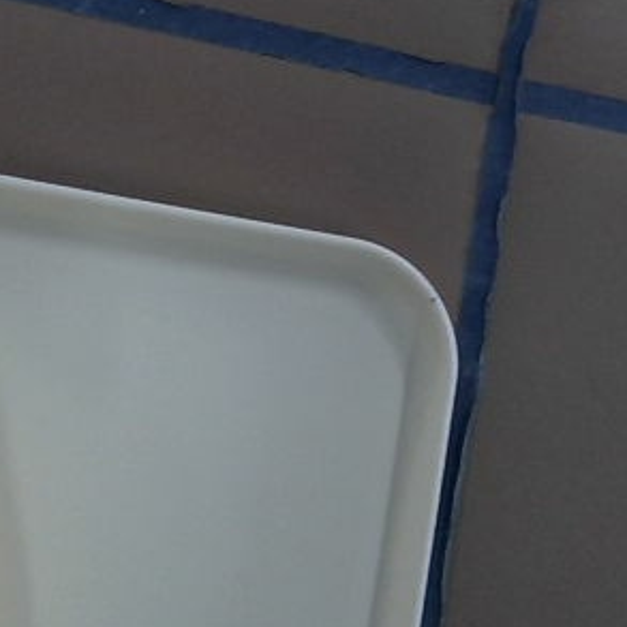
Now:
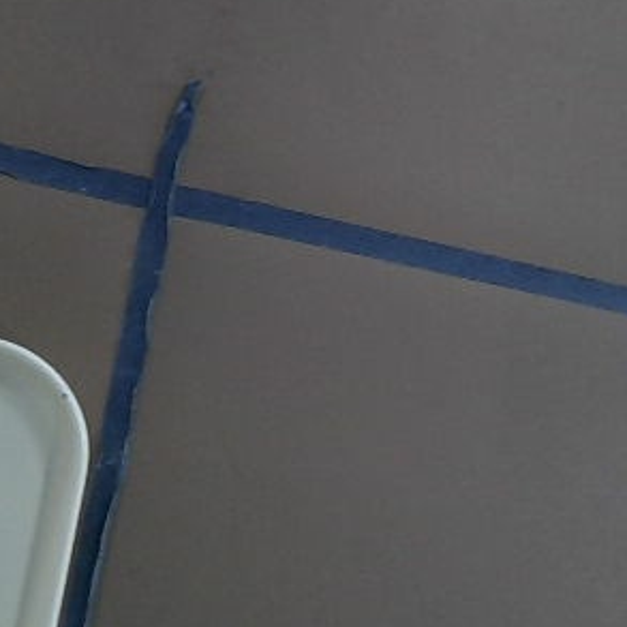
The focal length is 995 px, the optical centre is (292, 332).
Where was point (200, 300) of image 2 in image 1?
[551, 202]
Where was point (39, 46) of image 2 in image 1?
out of view
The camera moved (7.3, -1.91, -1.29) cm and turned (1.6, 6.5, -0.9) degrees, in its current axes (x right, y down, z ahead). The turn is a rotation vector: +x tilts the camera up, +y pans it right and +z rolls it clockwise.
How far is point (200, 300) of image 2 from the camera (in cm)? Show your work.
In image 1: (551, 202)
Lens distortion: small
Without the rotation = (551, 202) rotated by (-1.6, -6.5, 0.9) degrees = (435, 236)
Parallax in x = 435 - 200 = 235 px
Pixels from centre = 435 - 292 = 143 px
Depth = (focal length · move right - pixels from centre · move ahead) / parallax = (995 · 7.3 - 143 · (-1.29)) / 235 = (7263.5 - (-184.47)) / 235 = 7447.97 / 235 = 31.7 cm
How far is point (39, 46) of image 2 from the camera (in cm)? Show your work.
In image 1: out of view, so can't triangulate
Estimated depth ≈ 31.0 cm
